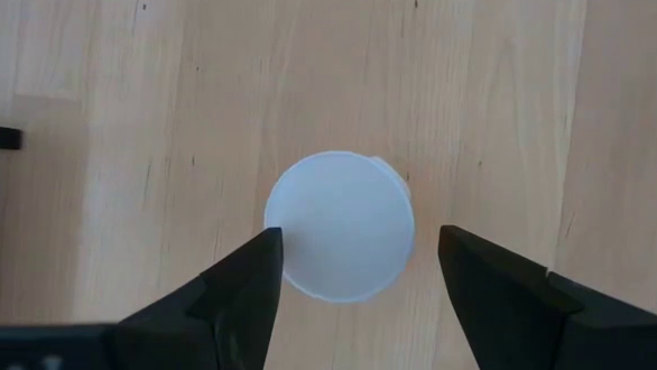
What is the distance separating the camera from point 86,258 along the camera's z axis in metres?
0.193

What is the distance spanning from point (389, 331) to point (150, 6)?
201mm

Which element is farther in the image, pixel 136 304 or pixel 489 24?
pixel 136 304

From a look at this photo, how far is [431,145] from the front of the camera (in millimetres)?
165

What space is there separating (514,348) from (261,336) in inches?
2.11

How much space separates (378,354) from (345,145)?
0.100 metres

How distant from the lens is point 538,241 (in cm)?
15.8

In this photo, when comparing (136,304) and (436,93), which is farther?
(136,304)

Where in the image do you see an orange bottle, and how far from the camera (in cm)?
[341,227], 10.5 cm

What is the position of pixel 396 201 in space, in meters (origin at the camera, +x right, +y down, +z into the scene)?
(0.019, 0.005, 0.102)

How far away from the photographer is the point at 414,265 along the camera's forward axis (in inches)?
6.57

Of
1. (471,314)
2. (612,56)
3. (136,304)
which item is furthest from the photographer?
(136,304)

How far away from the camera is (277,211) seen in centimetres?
10.8

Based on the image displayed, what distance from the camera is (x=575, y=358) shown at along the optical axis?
56 millimetres

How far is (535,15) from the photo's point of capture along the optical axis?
0.158 m

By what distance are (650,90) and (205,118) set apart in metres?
0.200

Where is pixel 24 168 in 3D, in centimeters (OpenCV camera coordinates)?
(-16.7, -0.9, 19.9)

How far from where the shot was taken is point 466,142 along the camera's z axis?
0.163 metres
